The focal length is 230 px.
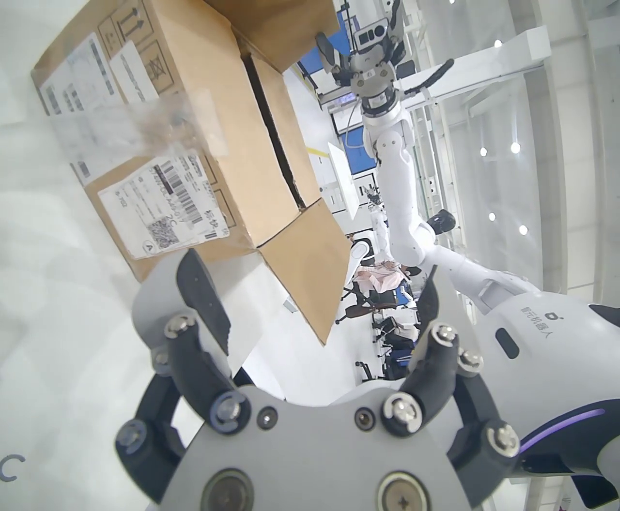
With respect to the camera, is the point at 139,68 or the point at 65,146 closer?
the point at 139,68

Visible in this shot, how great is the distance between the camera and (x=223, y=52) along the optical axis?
0.22 meters

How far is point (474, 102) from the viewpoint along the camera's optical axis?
16.683ft

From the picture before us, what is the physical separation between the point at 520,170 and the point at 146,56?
21.200 feet

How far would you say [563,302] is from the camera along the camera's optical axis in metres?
0.37

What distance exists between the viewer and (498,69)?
371.1cm

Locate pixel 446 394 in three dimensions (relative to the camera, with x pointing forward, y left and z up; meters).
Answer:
(0.064, -0.037, -0.040)

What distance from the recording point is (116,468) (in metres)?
0.19

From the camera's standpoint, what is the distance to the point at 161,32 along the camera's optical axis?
155 millimetres

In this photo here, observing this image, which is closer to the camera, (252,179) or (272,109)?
(252,179)

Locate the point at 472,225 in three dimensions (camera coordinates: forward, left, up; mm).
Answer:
(5908, -4044, 770)

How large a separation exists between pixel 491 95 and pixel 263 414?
6840 millimetres

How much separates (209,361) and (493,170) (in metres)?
7.03

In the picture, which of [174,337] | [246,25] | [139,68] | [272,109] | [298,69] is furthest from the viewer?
[298,69]

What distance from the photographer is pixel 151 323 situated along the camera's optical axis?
0.254ft

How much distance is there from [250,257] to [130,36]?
0.36m

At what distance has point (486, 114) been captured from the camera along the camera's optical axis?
4.96m

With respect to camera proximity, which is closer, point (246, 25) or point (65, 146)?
point (65, 146)

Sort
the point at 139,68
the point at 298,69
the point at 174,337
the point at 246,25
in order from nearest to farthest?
1. the point at 174,337
2. the point at 139,68
3. the point at 246,25
4. the point at 298,69

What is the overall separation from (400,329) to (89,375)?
14.955ft

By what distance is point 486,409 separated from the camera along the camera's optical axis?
67 millimetres

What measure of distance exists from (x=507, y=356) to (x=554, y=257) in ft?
19.87

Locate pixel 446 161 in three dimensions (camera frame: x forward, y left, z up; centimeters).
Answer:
(567.4, -324.7, 235.0)
